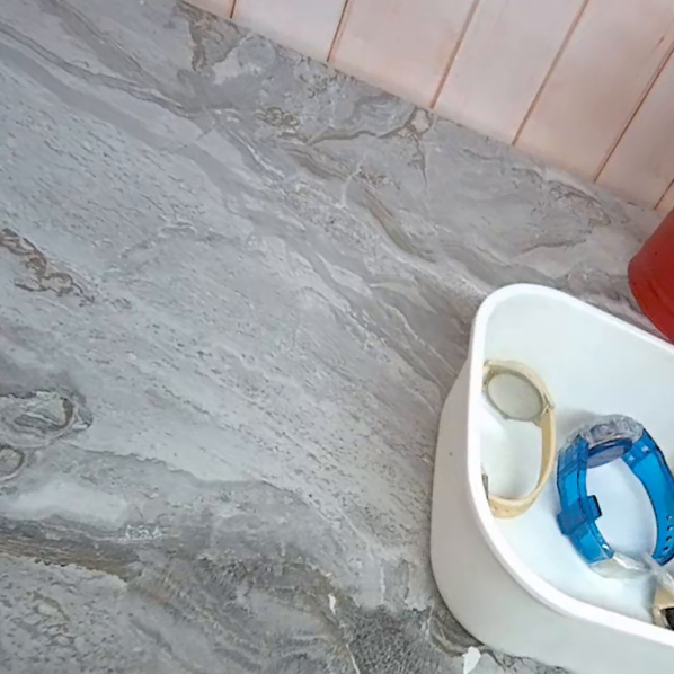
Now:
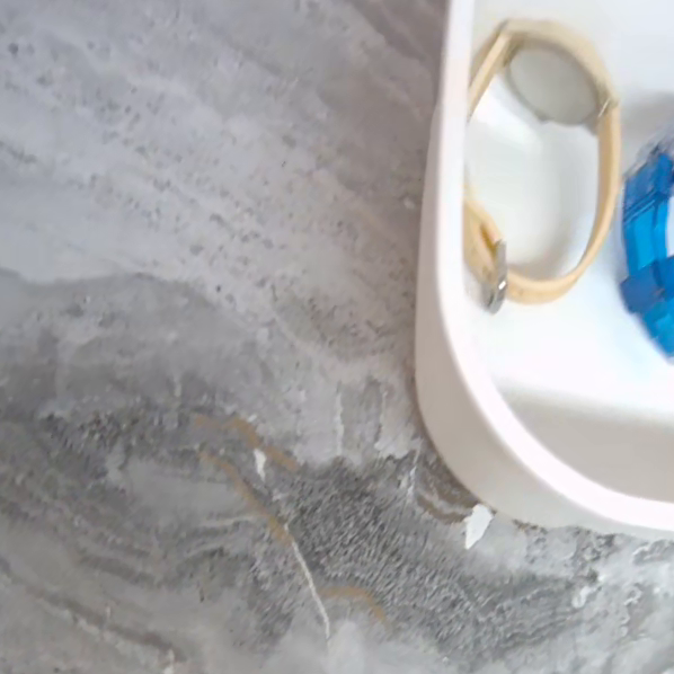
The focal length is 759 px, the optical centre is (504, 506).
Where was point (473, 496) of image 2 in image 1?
[470, 636]
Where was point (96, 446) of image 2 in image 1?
[230, 580]
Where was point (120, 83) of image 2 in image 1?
[259, 377]
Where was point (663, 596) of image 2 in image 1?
out of view
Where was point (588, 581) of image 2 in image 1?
out of view
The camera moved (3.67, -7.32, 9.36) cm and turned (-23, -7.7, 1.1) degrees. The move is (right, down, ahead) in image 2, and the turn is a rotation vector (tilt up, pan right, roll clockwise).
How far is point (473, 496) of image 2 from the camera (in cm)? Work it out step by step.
Match in image 1: (470, 636)
Lens distortion: small, but non-square pixels can throw off triangulation
Depth by eye ≈ 21.9 cm
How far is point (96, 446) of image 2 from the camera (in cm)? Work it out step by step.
Match in image 1: (230, 580)
Lens distortion: small
Without the rotation = (230, 580) rotated by (23, 7.7, -1.1) degrees = (332, 275)
Disparity in x = 332 − 96 = 236 px
Pixels from centre = 332 − 504 = -172 px
Depth = (focal length × move right − pixels from centre × move ahead) ÷ disparity = (759 × 3.67 − (-172) × 9.36) ÷ 236 = (2785.53 − (-1609.92)) ÷ 236 = 4395.45 ÷ 236 = 18.6 cm
